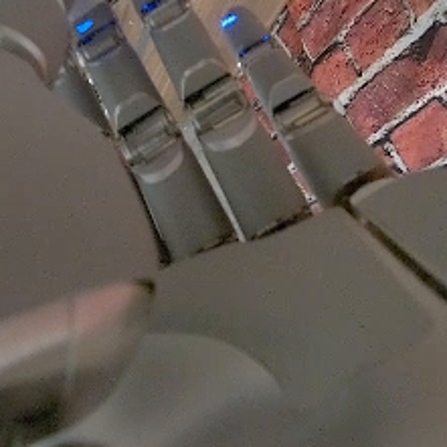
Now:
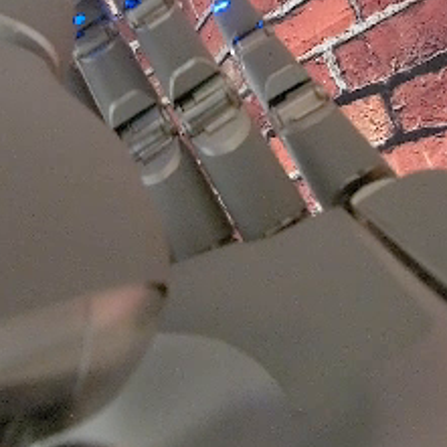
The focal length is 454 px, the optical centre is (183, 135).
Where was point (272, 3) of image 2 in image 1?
[440, 148]
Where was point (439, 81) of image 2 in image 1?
out of view
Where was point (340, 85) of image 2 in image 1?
out of view
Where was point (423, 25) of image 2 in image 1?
out of view
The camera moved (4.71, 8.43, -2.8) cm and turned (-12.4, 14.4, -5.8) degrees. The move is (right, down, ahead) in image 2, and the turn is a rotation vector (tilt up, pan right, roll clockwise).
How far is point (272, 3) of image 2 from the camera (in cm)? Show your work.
Match in image 1: (440, 148)
Lens distortion: small, but non-square pixels can throw off triangulation
Estimated depth ≈ 64.1 cm
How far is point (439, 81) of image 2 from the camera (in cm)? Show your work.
Match in image 1: out of view, so can't triangulate
Estimated depth ≈ 51.1 cm
